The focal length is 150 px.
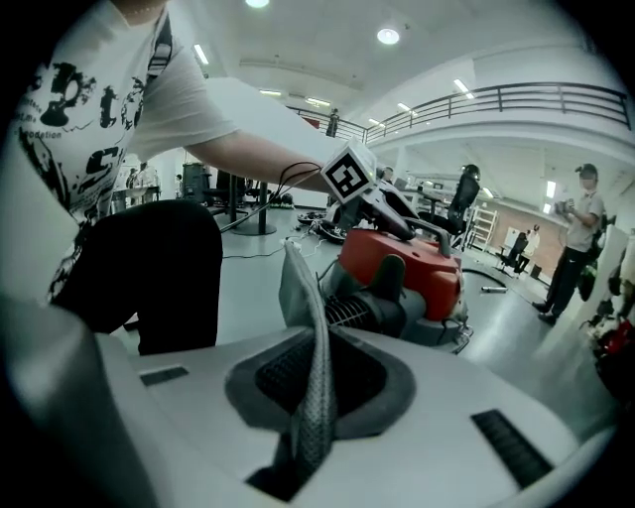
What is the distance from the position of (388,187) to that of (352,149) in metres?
0.129

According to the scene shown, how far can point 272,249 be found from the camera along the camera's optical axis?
1.235 meters

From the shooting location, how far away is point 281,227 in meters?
1.968

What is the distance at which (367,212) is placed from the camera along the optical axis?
253mm

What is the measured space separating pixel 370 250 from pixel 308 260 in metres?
0.953

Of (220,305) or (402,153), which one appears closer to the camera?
(220,305)

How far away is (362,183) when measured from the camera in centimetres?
20.9

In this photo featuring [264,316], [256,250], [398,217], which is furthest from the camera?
[256,250]

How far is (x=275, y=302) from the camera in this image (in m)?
0.667

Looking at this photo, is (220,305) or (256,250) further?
(256,250)

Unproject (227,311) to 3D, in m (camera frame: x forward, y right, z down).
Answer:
(0.557, -0.415, 0.259)

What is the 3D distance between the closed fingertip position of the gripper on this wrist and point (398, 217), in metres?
0.228

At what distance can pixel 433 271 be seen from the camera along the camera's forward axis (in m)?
0.162

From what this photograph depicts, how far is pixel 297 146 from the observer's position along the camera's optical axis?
11.542 feet

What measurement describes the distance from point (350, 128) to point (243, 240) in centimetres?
705.1

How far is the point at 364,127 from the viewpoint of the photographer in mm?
5387

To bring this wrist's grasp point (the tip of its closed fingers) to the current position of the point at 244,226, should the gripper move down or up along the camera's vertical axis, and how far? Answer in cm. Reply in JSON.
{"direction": "up", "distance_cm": 36.6}

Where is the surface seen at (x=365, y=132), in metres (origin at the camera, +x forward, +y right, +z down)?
(5.617, 1.925, -5.434)

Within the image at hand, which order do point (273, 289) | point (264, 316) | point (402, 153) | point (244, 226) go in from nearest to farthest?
point (264, 316)
point (273, 289)
point (244, 226)
point (402, 153)

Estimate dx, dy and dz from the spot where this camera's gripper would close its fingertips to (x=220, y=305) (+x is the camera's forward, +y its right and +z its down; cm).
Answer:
(47.2, -45.9, 19.1)

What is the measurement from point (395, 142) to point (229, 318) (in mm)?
5747

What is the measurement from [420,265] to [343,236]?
143.7 cm

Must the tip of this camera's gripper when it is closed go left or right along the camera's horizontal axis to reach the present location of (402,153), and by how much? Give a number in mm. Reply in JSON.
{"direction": "right", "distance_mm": 2425}

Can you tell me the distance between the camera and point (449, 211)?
1435mm

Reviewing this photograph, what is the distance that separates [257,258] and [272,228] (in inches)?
34.18

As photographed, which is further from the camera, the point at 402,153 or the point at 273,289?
the point at 402,153

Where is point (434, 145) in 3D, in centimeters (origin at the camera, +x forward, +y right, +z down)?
(293.9, 296.4, -284.5)
